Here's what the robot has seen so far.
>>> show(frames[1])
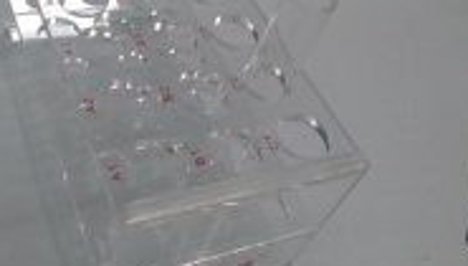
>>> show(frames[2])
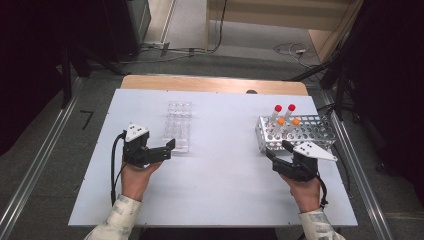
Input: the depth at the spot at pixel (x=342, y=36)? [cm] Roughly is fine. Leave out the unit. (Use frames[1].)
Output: 33
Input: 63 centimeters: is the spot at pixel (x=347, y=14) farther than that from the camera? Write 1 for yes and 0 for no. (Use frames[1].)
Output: 0
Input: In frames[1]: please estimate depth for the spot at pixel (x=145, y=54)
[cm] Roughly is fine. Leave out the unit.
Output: 18
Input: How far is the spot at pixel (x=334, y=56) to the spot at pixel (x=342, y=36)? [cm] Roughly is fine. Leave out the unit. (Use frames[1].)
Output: 2
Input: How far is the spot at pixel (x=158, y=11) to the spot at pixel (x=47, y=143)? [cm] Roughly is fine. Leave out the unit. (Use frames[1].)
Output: 8
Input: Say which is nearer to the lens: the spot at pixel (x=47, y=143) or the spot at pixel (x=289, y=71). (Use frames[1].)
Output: spot at pixel (x=289, y=71)
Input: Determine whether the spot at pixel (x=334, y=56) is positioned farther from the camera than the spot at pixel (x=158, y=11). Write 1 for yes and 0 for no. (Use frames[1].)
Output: 1
